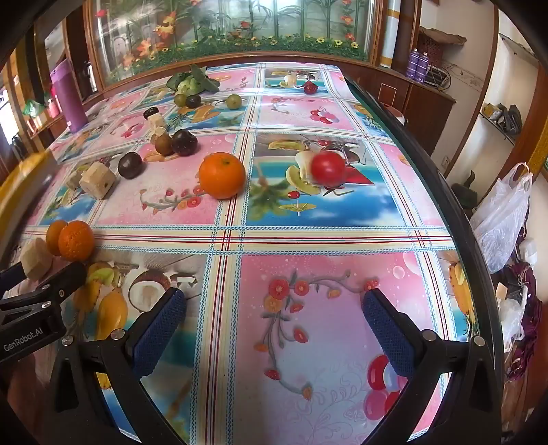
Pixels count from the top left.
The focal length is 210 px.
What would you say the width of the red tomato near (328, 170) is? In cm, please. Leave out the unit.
2.7

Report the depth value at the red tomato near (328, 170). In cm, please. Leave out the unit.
15.1

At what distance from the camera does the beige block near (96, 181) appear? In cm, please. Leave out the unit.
14.3

